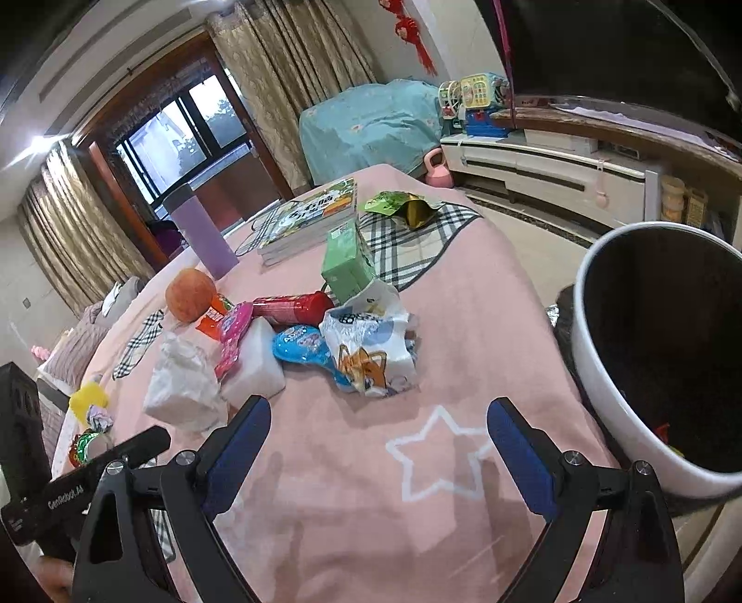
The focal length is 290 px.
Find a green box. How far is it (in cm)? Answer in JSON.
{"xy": [348, 265], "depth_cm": 22.0}
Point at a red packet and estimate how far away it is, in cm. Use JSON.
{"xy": [297, 306], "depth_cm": 23.9}
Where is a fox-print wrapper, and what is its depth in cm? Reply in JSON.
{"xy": [371, 348], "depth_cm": 15.5}
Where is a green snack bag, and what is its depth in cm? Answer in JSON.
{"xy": [401, 204], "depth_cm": 28.4}
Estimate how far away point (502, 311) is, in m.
0.179
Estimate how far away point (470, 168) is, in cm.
130.6
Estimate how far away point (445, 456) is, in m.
0.131
